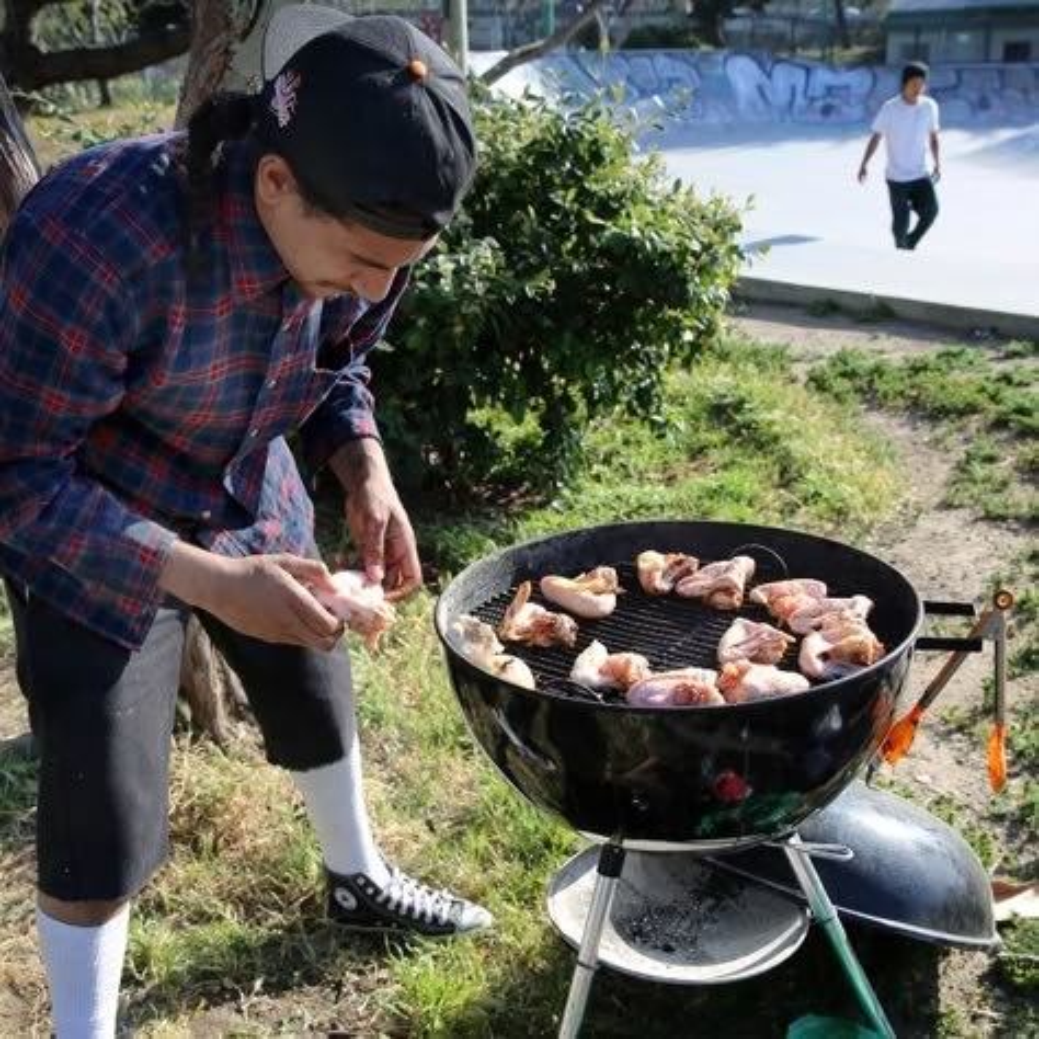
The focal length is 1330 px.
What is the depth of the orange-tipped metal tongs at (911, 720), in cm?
269.5
